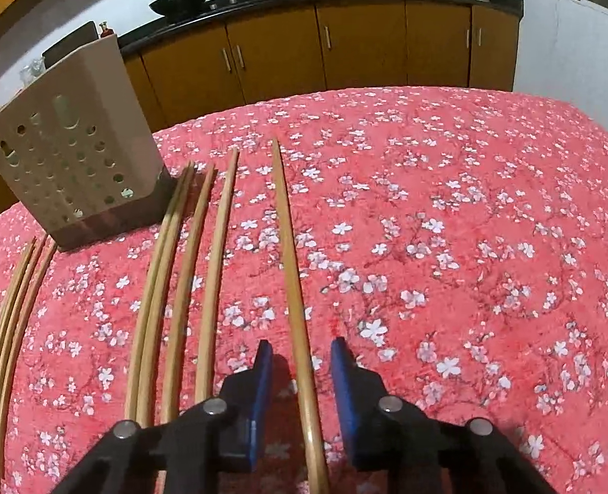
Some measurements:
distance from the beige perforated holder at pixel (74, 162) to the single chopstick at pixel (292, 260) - 169 millimetres
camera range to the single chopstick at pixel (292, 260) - 163 millimetres
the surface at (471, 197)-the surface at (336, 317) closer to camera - the surface at (336, 317)
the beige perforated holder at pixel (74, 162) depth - 160 millimetres
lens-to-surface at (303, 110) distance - 306 millimetres
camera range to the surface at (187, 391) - 121 millimetres
